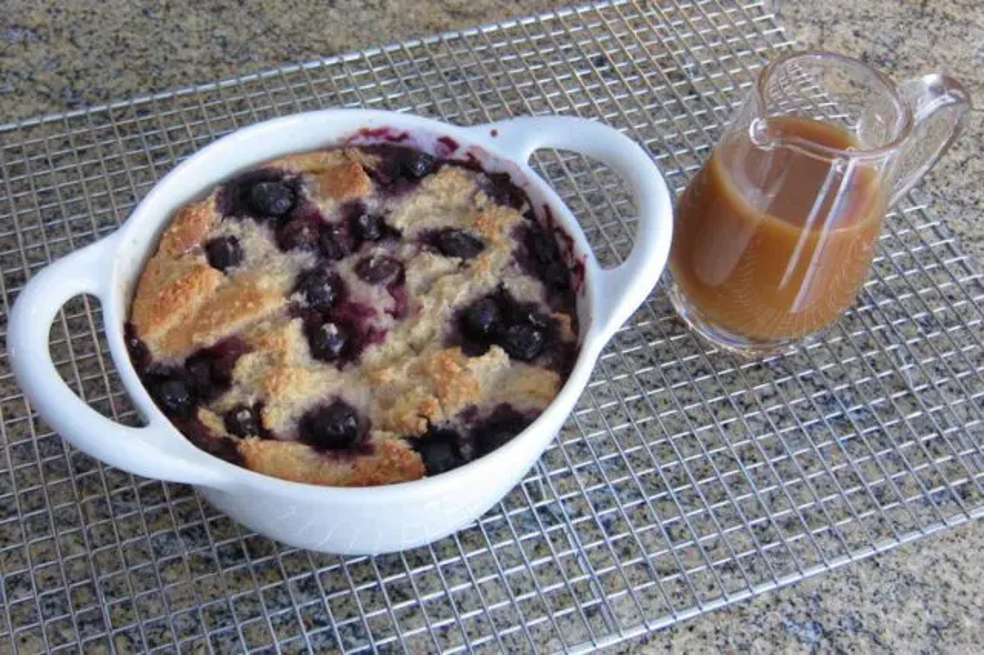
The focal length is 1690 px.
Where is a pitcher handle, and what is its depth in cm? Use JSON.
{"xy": [929, 126], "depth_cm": 55.2}
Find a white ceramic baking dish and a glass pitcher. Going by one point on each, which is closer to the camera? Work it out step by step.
White ceramic baking dish: pixel (312, 502), depth ≈ 46.1 cm
Glass pitcher: pixel (801, 197), depth ≈ 53.1 cm
Compare the depths: 46.1 < 53.1
Closer: white ceramic baking dish
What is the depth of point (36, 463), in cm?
52.8
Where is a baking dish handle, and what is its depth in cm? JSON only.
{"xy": [60, 394], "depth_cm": 45.5}
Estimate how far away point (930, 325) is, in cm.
59.8
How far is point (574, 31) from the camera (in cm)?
68.6
